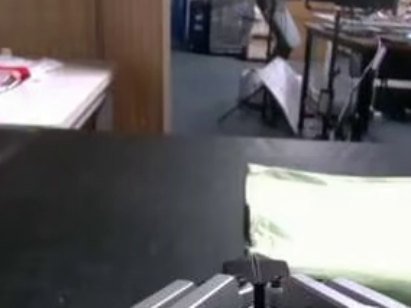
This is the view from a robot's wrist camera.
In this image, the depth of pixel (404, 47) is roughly 2030 mm.
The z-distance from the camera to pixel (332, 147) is 634 mm.
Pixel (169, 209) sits 452 mm from the camera.
